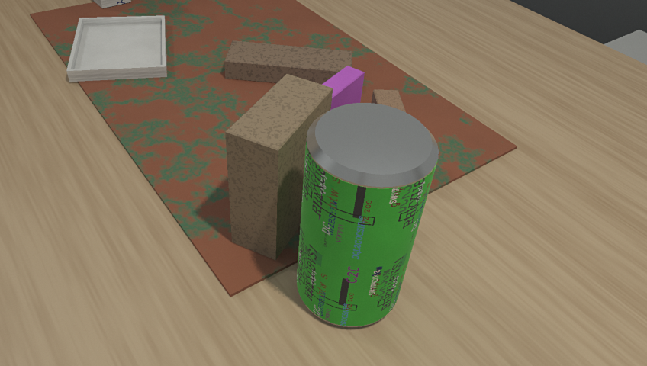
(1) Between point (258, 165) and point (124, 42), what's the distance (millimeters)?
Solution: 325
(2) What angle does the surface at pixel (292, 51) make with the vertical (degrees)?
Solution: 90
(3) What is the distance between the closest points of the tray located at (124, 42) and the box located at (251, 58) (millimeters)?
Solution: 56
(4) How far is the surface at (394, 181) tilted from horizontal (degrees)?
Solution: 45
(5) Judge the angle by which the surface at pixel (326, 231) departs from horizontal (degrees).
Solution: 90
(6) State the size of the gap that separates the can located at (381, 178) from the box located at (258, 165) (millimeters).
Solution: 17
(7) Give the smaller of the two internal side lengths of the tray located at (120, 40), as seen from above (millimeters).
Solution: 81
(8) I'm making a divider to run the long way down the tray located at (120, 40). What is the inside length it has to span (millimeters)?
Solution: 104
